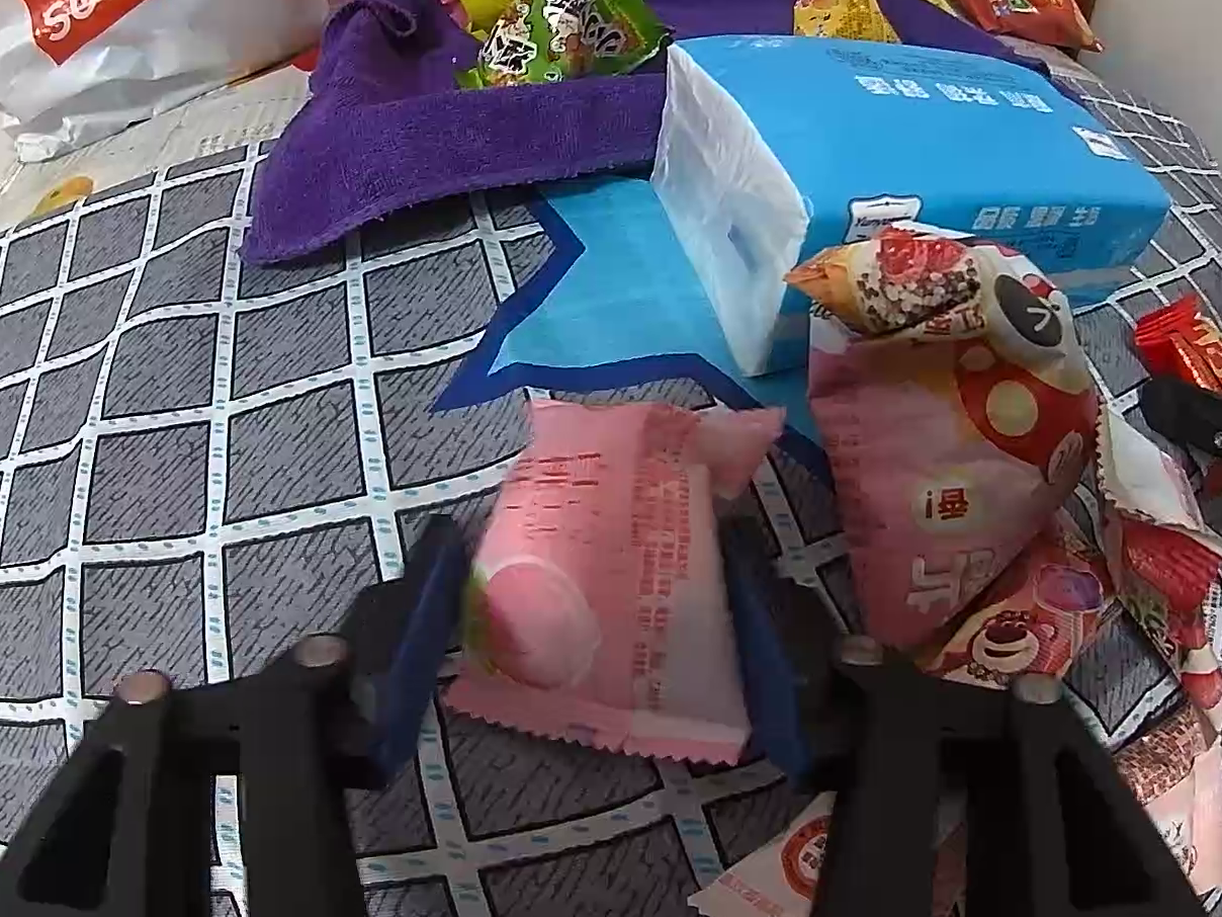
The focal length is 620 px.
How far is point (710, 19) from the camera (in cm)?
30.6
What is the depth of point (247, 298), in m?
0.170
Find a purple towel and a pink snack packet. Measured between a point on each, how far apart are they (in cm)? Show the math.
Purple towel: at (387, 135), depth ≈ 16.3 cm
Pink snack packet: at (596, 605), depth ≈ 9.3 cm
Gap in the image plane ≈ 12.0 cm
Depth gap = 16.3 - 9.3 = 7.0 cm
Total distance = sqrt(gap in the image plane^2 + depth gap^2) = sqrt(12.0^2 + 7.0^2) = 13.9 cm
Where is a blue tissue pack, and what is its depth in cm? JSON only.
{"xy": [792, 148], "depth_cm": 11.9}
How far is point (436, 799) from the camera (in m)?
0.087
